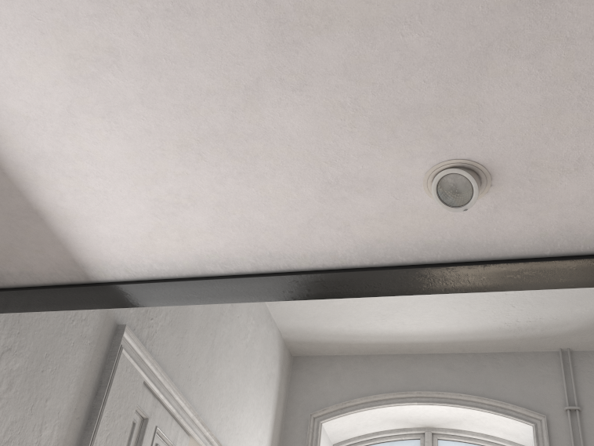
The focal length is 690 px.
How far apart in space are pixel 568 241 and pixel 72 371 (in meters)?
2.30

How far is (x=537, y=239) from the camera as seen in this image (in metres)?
2.05

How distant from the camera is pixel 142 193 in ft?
6.86

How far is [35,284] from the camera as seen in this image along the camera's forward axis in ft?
8.44

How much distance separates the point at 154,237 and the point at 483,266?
1045 millimetres

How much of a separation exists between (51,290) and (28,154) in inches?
28.5

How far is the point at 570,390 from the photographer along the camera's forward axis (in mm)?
5919

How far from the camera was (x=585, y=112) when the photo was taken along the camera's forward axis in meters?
1.68

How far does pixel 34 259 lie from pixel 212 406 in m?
2.67

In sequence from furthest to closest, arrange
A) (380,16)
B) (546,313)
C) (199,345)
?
(546,313)
(199,345)
(380,16)

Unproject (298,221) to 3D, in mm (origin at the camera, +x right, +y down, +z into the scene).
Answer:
(5, -5, 2111)

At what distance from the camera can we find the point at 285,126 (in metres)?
1.82

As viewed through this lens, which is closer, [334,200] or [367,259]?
[334,200]

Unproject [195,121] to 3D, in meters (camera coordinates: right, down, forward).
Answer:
(-0.27, -0.27, 1.84)

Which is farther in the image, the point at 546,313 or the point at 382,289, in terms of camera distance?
the point at 546,313

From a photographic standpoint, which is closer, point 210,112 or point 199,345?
point 210,112

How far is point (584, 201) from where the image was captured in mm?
1911

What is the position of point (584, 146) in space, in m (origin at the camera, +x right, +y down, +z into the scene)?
(0.71, -0.19, 1.77)

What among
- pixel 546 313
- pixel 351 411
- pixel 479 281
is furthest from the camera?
pixel 351 411

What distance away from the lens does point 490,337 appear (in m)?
6.14

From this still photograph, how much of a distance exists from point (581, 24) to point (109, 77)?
3.64 feet

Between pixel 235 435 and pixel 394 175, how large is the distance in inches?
149

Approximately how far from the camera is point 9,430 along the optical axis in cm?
279
